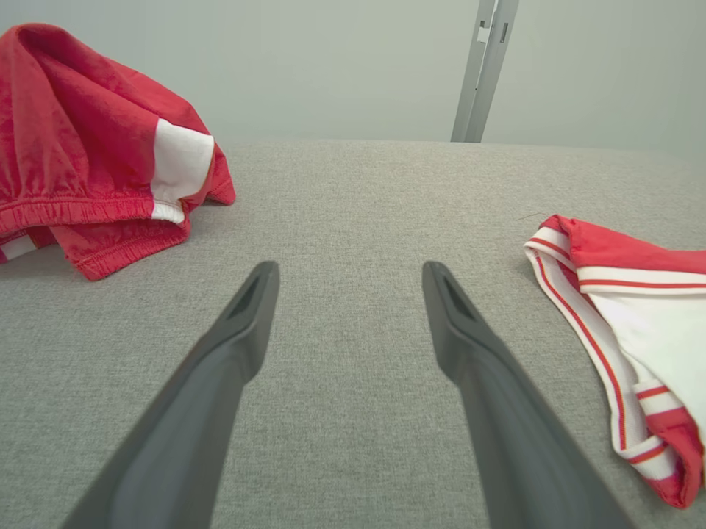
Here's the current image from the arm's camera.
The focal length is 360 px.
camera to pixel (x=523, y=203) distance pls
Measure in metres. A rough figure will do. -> 0.35 metres
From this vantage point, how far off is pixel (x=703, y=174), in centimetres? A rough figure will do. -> 46 centimetres
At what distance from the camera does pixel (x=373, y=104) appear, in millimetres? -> 745 millimetres
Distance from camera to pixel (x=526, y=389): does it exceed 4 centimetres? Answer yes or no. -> yes
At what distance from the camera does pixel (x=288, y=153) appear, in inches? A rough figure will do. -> 17 inches
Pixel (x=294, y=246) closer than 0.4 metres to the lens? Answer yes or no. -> yes
